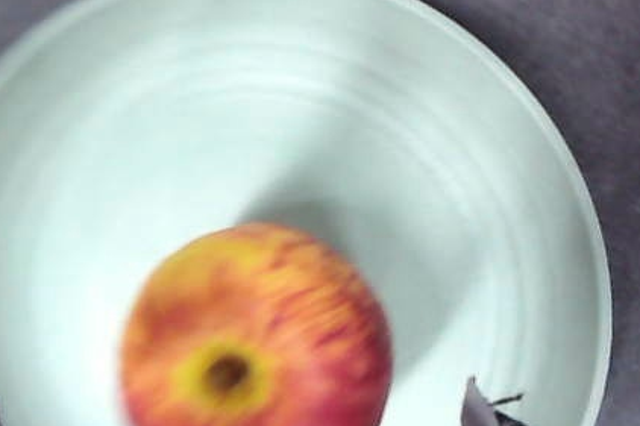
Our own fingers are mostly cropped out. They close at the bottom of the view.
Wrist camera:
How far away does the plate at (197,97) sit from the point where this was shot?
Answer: 210 mm or so.
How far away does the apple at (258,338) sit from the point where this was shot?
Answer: 151 mm or so.
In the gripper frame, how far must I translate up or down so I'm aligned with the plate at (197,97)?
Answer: In the gripper frame, the vertical correction needed to align with the plate at (197,97) is 50 mm up.
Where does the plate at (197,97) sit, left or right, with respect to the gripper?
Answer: The plate at (197,97)? left.
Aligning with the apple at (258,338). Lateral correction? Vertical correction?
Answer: Shift 5 mm to the right and 6 mm up.
